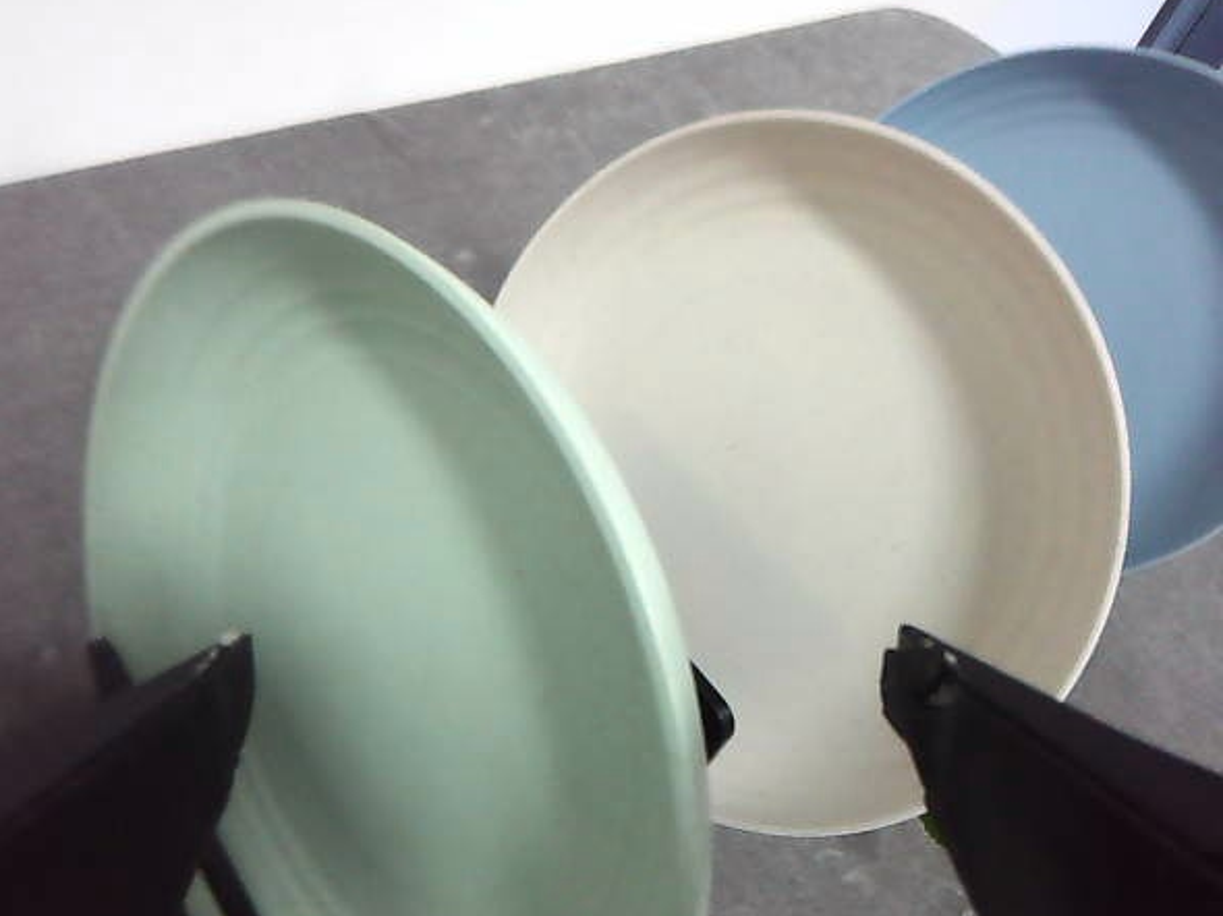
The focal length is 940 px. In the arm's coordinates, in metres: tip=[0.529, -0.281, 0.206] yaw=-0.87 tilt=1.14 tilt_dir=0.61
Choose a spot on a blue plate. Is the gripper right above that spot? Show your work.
Blue plate: pixel (1101, 139)
Going straight down, the gripper lands at: (505, 885)
Offset right in the picture ≈ 0.201 m
Offset up in the picture ≈ 0.255 m
Picture right, in the arm's axes = (cos(yaw), sin(yaw)) = (cos(-0.87), sin(-0.87)) = (0.645, -0.764)
Picture up, in the arm's axes = (-sin(yaw), cos(yaw)) = (0.764, 0.645)
Move = offset right × picture right + offset up × picture up = 0.201 × (0.645, -0.764) + 0.255 × (0.764, 0.645) = (0.324, 0.011) m
New position = tip + move = (0.529, -0.281) + (0.324, 0.011) = (0.853, -0.270) m
Distance to move = √(0.324² + 0.011²) = 0.324 m
Lined up (within 0.02 m)? 0.324 ≥ 0.02, so no
